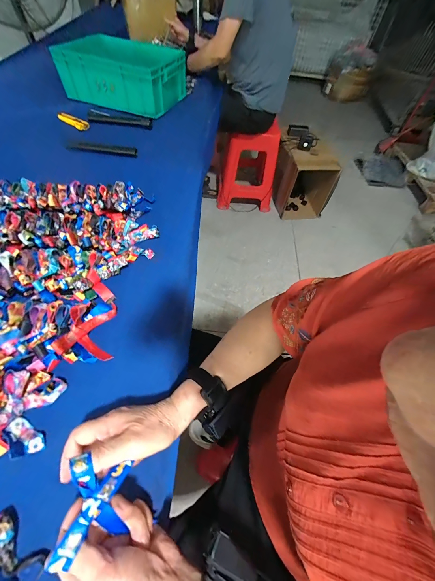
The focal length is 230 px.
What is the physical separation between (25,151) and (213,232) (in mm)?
1211

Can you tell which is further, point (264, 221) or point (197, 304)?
point (264, 221)

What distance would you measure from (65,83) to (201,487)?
5.312 ft

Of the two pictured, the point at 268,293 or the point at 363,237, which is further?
the point at 363,237

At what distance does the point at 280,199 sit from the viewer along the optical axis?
172.4 cm

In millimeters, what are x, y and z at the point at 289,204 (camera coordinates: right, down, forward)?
(548, -647, 1758)

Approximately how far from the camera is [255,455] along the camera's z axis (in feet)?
1.353

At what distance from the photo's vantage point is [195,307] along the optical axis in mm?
1309

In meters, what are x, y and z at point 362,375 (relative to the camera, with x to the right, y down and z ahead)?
(0.133, 0.078, 0.213)

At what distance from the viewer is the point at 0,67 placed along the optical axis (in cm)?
122.2

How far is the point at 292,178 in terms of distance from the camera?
5.249ft

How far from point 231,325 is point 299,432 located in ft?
3.258

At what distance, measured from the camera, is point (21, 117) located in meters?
1.285

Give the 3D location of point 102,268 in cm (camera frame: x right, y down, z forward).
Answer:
(-23.5, -4.4, 47.6)

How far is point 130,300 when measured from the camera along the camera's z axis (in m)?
0.478

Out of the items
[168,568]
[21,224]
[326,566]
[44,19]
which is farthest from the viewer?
[44,19]

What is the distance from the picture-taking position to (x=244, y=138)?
154.3 centimetres

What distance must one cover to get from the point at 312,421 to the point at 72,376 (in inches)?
14.27

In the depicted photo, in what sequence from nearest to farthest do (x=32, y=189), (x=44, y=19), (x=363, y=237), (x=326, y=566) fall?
(x=326, y=566)
(x=32, y=189)
(x=44, y=19)
(x=363, y=237)

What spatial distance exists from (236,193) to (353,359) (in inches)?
64.36

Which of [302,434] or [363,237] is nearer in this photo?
[302,434]

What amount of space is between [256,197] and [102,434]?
1701mm

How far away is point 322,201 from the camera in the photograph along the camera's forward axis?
5.798 ft
